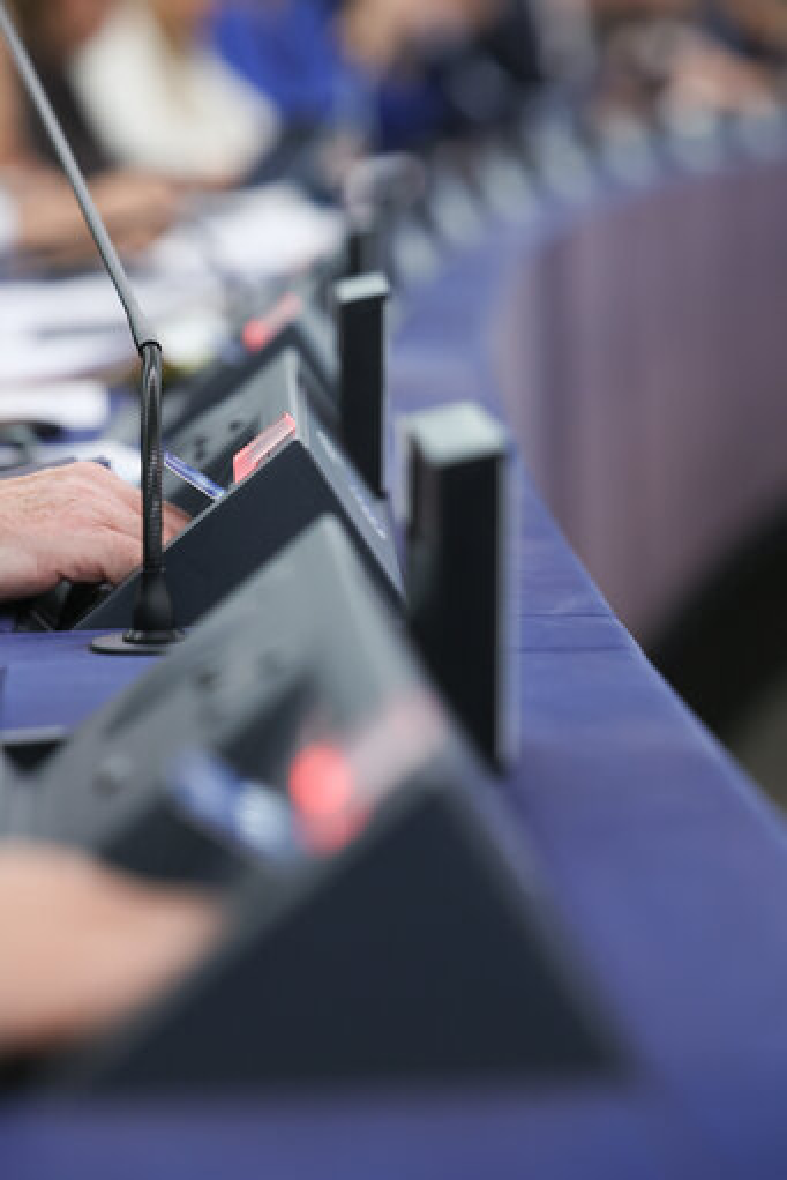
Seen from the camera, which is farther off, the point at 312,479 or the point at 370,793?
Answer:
the point at 312,479
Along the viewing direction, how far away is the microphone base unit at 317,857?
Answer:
1.26 meters
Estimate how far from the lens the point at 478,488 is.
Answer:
1.38 meters
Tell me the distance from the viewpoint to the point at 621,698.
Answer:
1.55 meters
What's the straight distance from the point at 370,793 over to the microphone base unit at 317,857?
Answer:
0.03 meters
